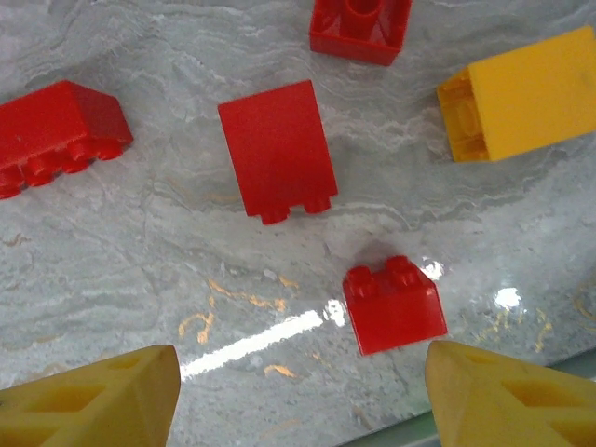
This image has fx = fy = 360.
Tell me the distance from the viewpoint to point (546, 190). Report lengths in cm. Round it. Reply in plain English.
Roughly 15 cm.
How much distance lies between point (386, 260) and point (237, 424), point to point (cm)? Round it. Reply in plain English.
Best guess: 10 cm.
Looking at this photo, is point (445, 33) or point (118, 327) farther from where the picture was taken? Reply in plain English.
Point (118, 327) is deeper.
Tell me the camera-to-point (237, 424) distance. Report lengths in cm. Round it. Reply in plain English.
I'd say 17 cm.
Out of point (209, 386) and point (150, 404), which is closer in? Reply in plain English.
Point (150, 404) is closer to the camera.
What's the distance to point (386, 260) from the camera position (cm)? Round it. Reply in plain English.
Estimated at 15 cm.
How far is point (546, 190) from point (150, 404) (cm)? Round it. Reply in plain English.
roughly 16 cm
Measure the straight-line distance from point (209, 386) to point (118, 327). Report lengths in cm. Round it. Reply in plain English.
approx 5 cm
